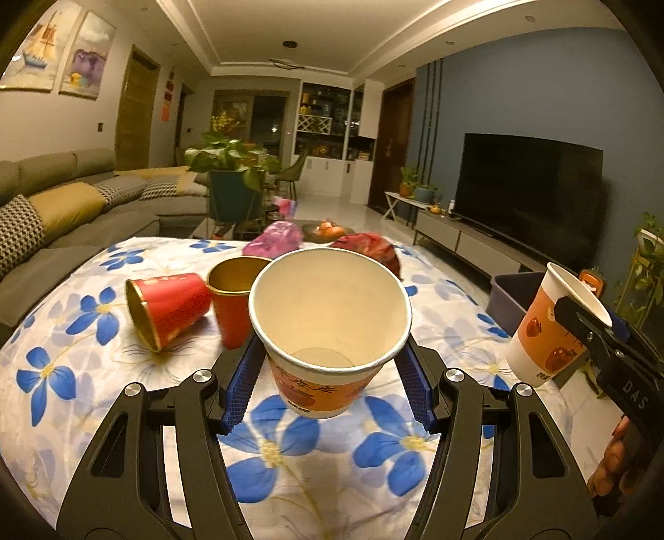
Prompt: What's the camera's distance to the spot at pixel x=456, y=265?
Response: It's roughly 214.9 centimeters from the lens.

Prompt: How far is the flowered tablecloth seen at x=125, y=366 from where the picture was taken?
Response: Roughly 17.1 centimeters from the viewpoint.

Prompt: closest to cam between the upright red cup seen at x=233, y=303 and the spot at pixel x=231, y=161?
Response: Closer: the upright red cup seen at x=233, y=303

Prompt: Say the depth of the spot at pixel x=292, y=267.
Response: It's roughly 12.5 centimeters from the lens.

Prompt: How far into the scene is the spot at pixel x=176, y=194, counting from the camera?
Response: About 172.5 centimeters from the camera.

Prompt: Which of these is closer to the viewer: the spot at pixel x=360, y=94 or the spot at pixel x=510, y=308?
Response: The spot at pixel x=510, y=308 is nearer.

